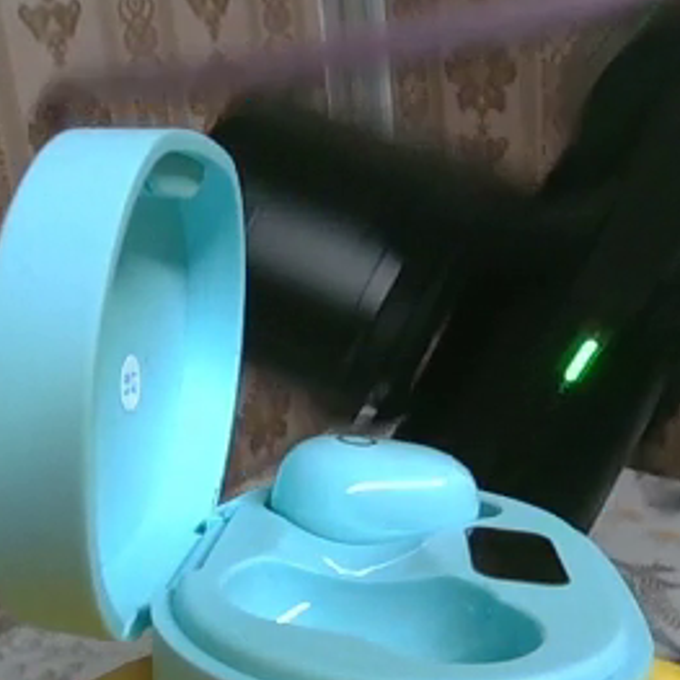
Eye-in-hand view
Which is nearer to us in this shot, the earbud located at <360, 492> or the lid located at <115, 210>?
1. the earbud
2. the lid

2. the lid

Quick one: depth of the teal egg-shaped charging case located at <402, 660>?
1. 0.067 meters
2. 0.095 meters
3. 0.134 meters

1. 0.067 meters

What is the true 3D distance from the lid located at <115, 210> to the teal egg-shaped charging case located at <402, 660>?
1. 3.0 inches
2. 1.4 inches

2. 1.4 inches

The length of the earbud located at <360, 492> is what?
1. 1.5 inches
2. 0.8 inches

2. 0.8 inches

